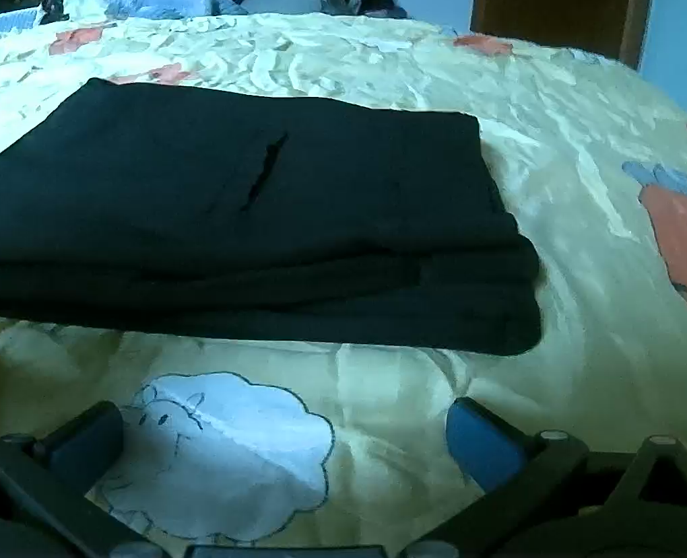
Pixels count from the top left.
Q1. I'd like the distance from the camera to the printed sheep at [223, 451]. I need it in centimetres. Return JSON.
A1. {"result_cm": 13.2}

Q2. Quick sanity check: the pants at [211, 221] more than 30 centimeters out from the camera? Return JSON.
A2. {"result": false}

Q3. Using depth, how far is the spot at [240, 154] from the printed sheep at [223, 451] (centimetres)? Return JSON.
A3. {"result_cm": 14.7}

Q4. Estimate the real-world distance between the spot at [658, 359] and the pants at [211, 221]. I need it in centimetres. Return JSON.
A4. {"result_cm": 18.3}

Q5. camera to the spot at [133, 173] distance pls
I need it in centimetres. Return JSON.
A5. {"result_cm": 22.0}

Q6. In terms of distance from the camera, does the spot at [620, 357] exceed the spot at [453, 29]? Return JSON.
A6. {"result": false}

